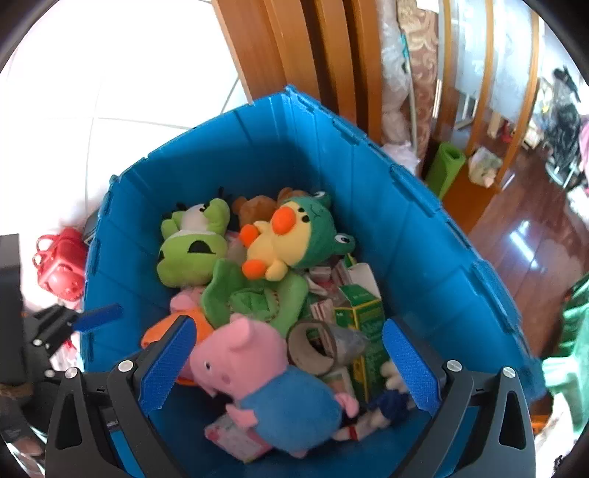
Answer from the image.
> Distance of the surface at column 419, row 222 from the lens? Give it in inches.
6.9 in
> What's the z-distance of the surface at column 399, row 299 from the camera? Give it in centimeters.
25.6 cm
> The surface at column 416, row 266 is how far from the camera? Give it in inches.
7.9 in
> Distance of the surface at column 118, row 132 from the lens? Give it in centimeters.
45.1 cm
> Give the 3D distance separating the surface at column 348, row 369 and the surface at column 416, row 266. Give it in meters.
0.152 m
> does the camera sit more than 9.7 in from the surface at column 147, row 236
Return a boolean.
true
